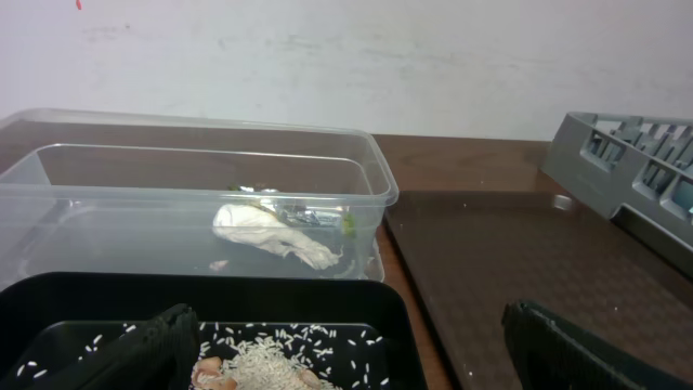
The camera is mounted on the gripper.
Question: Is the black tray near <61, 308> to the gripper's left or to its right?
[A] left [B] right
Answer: A

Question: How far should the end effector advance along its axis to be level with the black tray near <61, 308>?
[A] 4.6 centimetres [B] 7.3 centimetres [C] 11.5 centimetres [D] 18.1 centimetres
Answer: C

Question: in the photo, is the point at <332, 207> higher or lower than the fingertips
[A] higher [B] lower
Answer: A

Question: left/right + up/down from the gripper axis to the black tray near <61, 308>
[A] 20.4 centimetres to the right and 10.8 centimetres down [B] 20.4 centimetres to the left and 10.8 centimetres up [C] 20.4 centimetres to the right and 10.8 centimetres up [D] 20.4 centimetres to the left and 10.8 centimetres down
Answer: D

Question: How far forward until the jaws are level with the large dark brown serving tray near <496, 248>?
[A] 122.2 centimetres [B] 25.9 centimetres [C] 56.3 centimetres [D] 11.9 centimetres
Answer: B

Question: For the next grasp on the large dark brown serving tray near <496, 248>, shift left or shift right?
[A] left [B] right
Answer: B

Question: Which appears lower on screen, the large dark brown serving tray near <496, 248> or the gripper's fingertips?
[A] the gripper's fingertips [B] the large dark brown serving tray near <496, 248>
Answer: A

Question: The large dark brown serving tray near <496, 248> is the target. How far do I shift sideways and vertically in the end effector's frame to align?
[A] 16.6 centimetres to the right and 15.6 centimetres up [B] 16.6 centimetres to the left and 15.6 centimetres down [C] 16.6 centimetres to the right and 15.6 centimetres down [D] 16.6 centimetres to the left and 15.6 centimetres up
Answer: C

